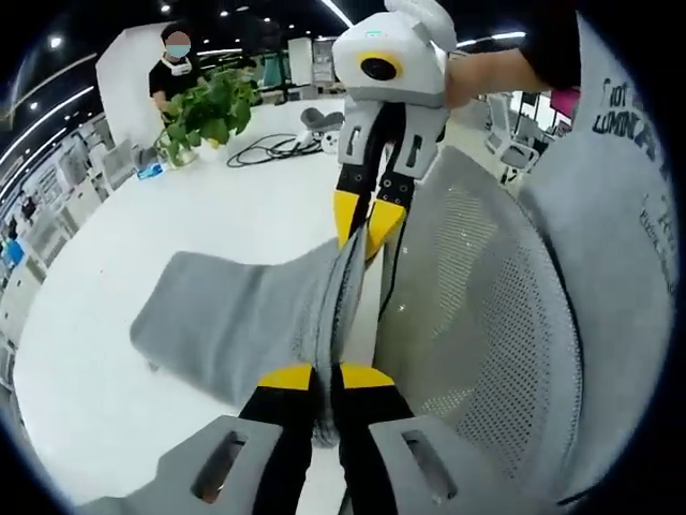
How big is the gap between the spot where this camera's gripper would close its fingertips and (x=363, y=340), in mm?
134

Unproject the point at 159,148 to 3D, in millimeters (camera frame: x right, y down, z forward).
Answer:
(-628, -399, 546)

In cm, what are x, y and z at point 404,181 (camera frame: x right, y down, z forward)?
(5.0, -5.8, 15.4)

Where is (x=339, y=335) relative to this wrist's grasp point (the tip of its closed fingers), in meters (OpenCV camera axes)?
(0.004, -0.008, 0.001)

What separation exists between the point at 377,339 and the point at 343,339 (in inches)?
5.65

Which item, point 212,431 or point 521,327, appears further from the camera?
point 521,327

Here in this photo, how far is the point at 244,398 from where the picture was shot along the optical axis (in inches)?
7.66

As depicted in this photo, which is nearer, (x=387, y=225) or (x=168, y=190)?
(x=387, y=225)

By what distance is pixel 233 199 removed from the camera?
0.455 metres

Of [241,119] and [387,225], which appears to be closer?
[387,225]

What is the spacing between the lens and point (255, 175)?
0.525 meters

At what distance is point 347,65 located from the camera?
114 millimetres

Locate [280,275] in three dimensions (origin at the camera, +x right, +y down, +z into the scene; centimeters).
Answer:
(-7.5, 1.9, 29.9)

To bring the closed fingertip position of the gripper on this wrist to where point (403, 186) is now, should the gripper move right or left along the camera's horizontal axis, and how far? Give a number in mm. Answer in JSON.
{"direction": "right", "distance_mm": 52}

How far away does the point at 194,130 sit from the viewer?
0.507 metres

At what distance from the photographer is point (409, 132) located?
0.147m

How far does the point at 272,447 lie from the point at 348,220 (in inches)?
6.22

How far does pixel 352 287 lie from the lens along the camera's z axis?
14.4cm

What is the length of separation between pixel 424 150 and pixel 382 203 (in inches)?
2.08

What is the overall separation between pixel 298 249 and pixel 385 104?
0.244m

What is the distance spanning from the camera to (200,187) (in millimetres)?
513

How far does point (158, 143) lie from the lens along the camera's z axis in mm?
529

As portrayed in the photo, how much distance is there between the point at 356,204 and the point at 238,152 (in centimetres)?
68.3

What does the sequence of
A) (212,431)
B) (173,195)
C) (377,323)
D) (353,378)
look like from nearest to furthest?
(212,431)
(353,378)
(377,323)
(173,195)

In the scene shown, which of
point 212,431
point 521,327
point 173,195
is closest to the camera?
point 212,431

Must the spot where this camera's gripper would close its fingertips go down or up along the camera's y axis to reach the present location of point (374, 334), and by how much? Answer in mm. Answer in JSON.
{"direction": "down", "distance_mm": 34}

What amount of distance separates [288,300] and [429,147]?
22.2 cm
